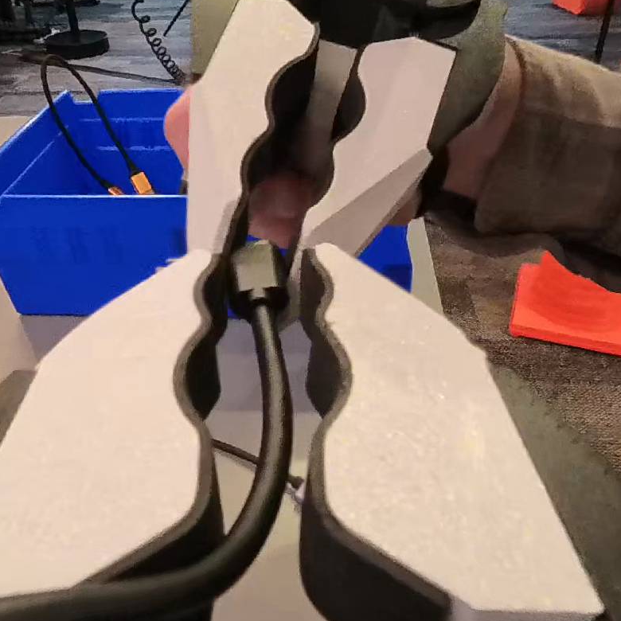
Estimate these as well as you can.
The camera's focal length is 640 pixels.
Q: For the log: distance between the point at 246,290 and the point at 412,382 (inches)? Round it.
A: Best guess: 2in.
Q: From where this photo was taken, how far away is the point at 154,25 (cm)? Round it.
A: 425cm from the camera.
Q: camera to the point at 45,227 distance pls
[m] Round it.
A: Around 0.40m.
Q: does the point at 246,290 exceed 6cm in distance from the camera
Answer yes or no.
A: yes
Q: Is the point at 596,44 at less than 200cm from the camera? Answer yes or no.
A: no
